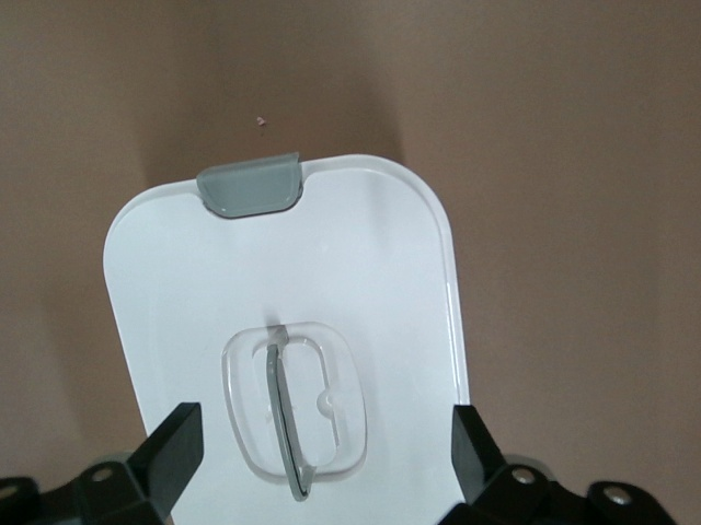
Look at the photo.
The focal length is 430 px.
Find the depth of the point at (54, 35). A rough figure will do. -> roughly 0.40 meters
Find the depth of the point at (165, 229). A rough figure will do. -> roughly 0.27 meters
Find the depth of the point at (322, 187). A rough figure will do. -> roughly 0.26 meters
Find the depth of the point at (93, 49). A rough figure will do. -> roughly 0.40 meters
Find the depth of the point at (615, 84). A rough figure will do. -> roughly 0.37 meters
